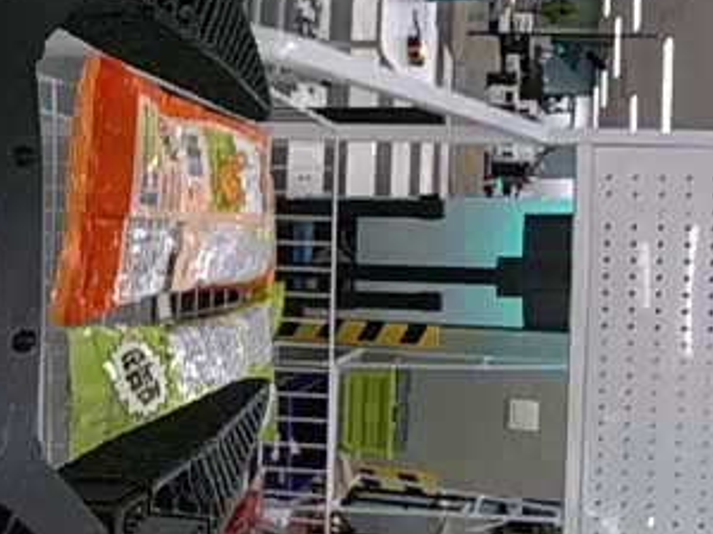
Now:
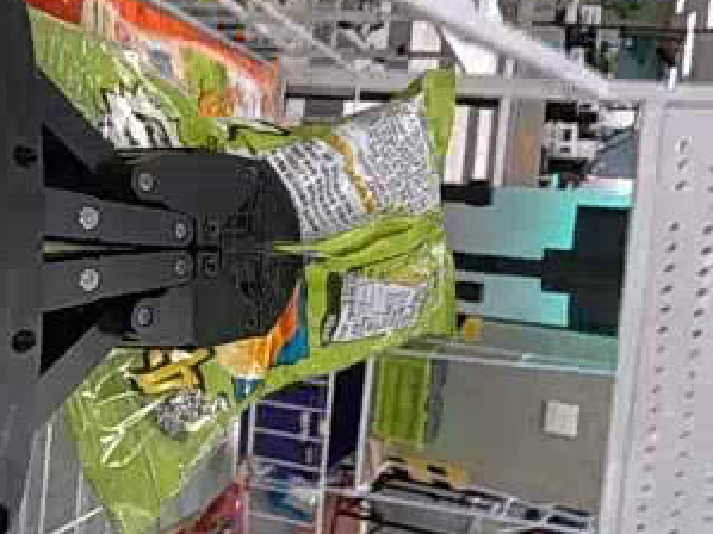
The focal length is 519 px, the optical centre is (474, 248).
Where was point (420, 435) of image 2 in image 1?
[390, 444]
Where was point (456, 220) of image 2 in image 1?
[411, 234]
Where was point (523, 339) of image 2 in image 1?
[483, 343]
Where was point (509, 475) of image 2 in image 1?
[479, 473]
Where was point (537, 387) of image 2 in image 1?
[499, 387]
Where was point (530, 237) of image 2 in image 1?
[482, 246]
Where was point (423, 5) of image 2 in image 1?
[405, 94]
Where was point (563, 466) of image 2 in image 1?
[529, 460]
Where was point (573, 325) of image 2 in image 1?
[528, 326]
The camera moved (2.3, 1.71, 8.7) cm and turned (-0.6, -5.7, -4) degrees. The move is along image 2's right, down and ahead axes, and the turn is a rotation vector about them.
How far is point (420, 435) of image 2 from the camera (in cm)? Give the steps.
Same point in image 1: (390, 444)
Lens distortion: small
Corrected for the turn = (390, 444) rotated by (0.6, 5.7, 4) degrees = (429, 431)
Disparity in x = 429 − 420 = 9 px, too small to triangulate
Depth ≈ 185.8 cm
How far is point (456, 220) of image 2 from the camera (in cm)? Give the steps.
Same point in image 1: (411, 234)
Lens distortion: small
Corrected for the turn = (411, 234) rotated by (0.6, 5.7, 4) degrees = (464, 226)
Disparity in x = 464 − 456 = 8 px, too small to triangulate
Depth ≈ 225.0 cm
